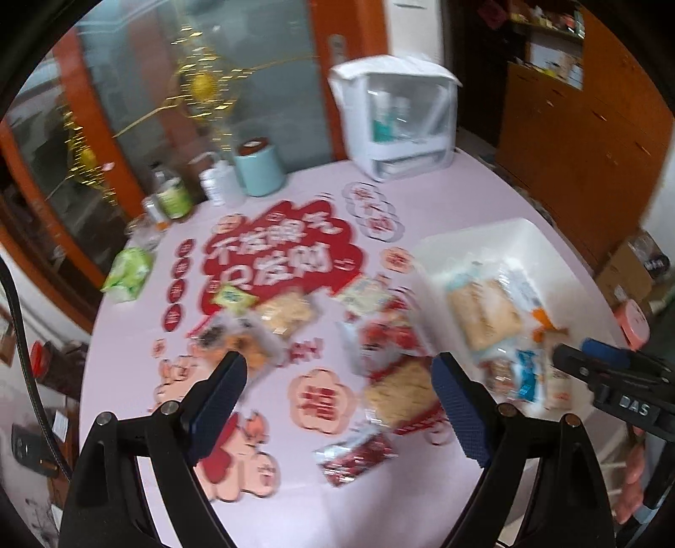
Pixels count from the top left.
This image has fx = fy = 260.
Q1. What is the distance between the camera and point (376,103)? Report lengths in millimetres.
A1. 461 millimetres

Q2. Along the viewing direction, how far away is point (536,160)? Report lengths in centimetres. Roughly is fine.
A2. 134 centimetres

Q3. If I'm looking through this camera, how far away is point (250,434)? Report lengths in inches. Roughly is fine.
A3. 12 inches

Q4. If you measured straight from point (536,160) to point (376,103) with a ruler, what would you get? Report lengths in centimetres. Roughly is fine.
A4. 177 centimetres

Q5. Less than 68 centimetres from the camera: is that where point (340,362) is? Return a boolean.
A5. true

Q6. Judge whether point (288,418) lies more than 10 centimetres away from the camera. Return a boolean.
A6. true

